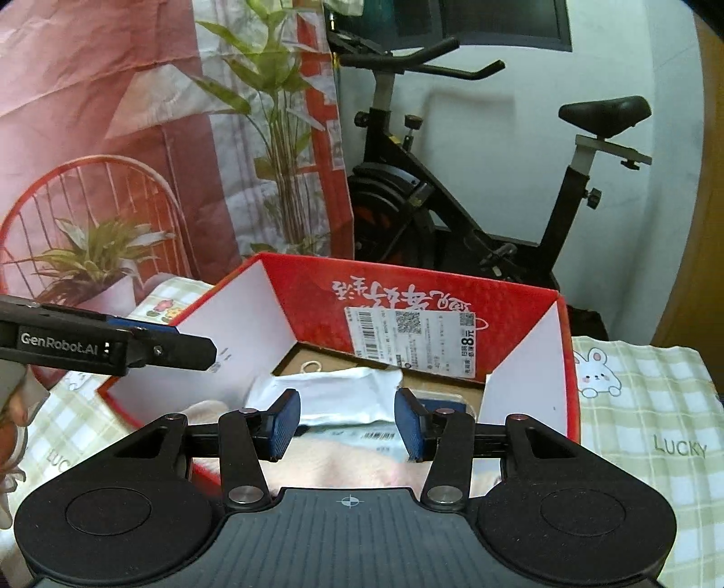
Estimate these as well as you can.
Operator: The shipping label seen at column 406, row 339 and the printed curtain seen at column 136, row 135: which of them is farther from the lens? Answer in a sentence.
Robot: Of the shipping label seen at column 406, row 339 and the printed curtain seen at column 136, row 135, the one sitting further away is the printed curtain.
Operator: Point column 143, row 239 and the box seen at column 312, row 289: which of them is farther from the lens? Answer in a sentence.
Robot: Of point column 143, row 239 and the box seen at column 312, row 289, the one sitting further away is point column 143, row 239.
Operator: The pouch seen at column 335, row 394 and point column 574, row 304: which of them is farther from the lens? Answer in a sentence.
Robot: Of the pouch seen at column 335, row 394 and point column 574, row 304, the one sitting further away is point column 574, row 304.
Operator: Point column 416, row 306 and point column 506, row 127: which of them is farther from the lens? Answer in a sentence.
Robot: Of point column 416, row 306 and point column 506, row 127, the one sitting further away is point column 506, row 127.
